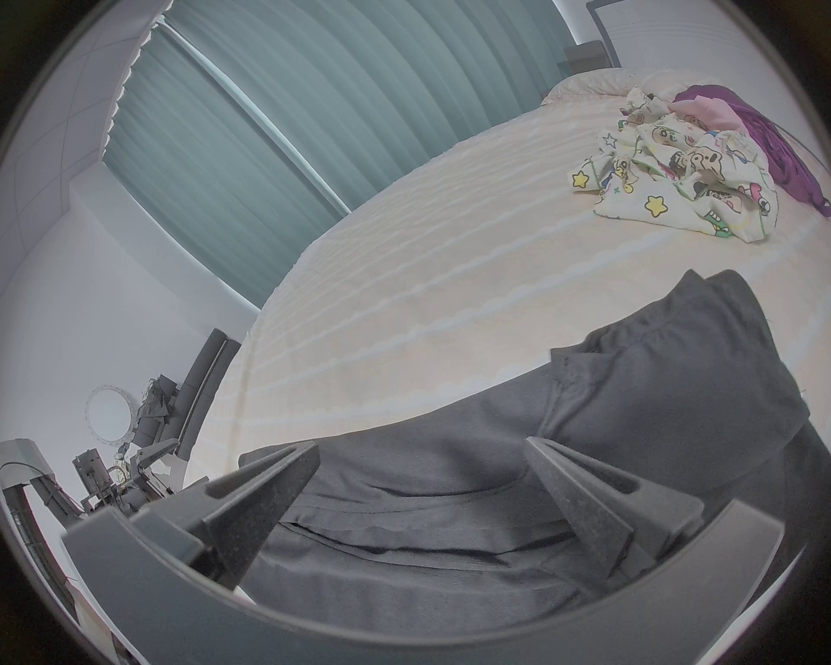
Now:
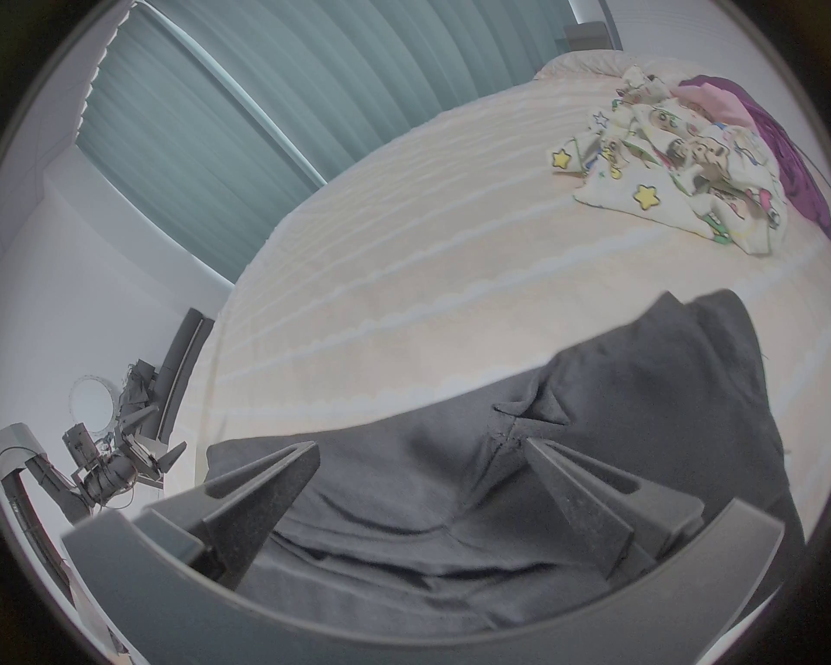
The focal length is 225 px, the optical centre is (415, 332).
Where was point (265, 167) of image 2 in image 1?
[292, 196]
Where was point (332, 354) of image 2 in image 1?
[382, 358]
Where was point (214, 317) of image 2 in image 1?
[240, 338]
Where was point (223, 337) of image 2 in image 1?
[254, 352]
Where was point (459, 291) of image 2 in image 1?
[504, 295]
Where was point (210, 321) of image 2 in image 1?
[235, 342]
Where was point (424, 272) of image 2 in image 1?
[468, 282]
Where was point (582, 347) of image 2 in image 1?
[618, 329]
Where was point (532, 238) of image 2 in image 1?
[562, 248]
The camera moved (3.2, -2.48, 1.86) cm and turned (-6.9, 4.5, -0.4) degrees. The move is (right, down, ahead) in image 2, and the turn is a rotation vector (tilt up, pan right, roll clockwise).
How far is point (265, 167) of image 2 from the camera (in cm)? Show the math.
Same point in image 1: (292, 196)
Lens distortion: too large to triangulate
Estimated depth: about 112.5 cm
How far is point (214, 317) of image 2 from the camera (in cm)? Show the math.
Same point in image 1: (240, 338)
Lens distortion: too large to triangulate
Estimated depth: about 173.4 cm
